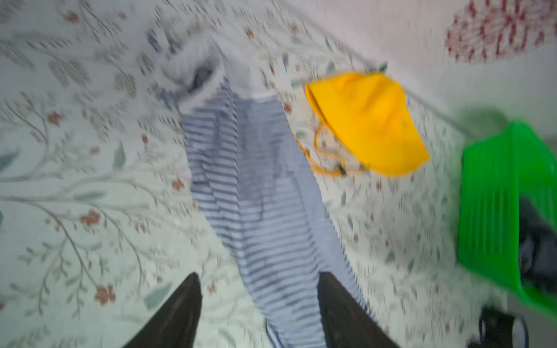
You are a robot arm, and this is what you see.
How far is the fingertip position from the striped cloth near (265,225)? Roughly is fine. Tell me briefly. -> From the end effector fingertips to the striped cloth near (265,225) it is 16 centimeters.
